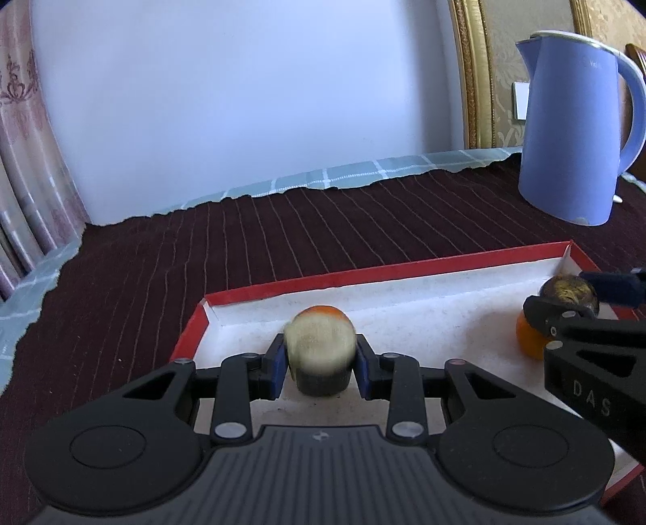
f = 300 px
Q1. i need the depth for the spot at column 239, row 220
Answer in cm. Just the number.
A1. 40.2

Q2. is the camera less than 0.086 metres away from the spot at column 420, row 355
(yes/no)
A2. No

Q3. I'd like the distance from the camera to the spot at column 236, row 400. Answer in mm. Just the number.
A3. 73

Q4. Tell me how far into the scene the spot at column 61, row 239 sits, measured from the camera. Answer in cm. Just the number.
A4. 78.0

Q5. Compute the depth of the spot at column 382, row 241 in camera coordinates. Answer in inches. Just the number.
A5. 12.0

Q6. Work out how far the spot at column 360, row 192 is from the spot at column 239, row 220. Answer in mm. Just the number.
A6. 170

